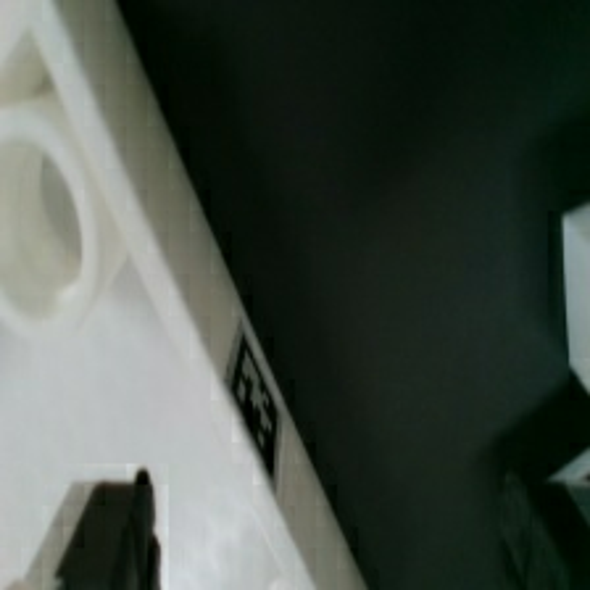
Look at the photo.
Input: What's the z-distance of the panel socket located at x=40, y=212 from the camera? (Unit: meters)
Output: about 0.122 meters
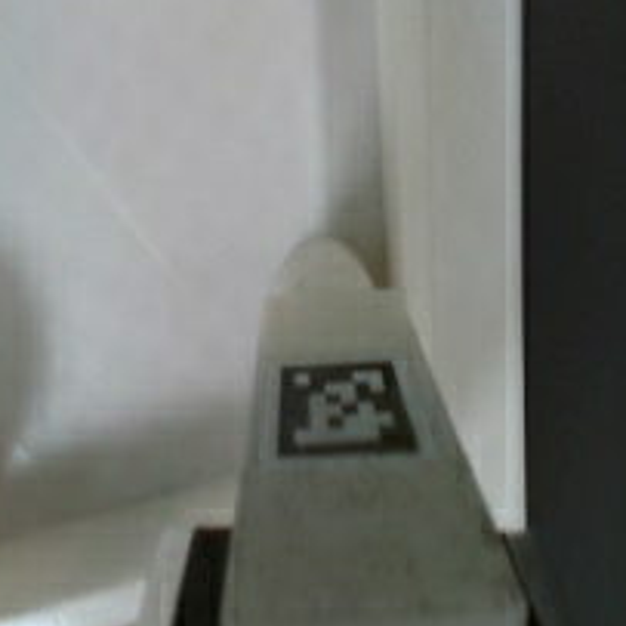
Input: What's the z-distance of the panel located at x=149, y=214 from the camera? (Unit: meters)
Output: about 0.130 meters
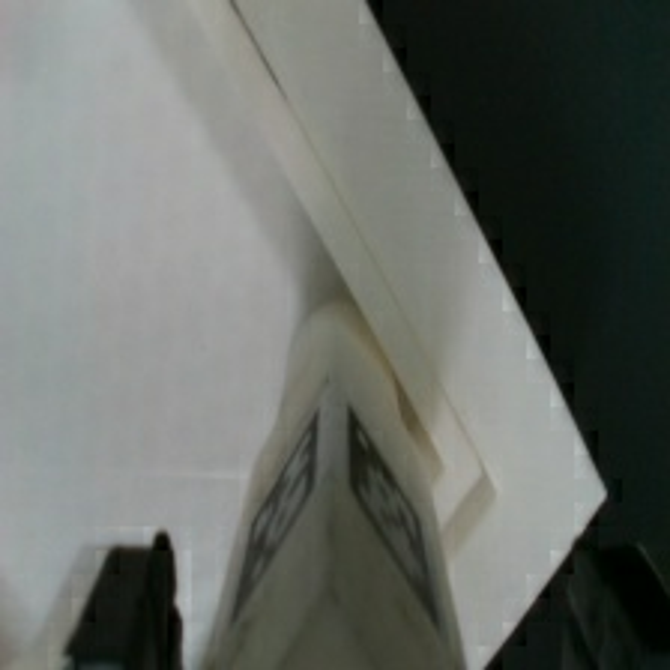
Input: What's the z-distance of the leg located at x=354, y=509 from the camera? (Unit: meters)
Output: about 0.072 meters
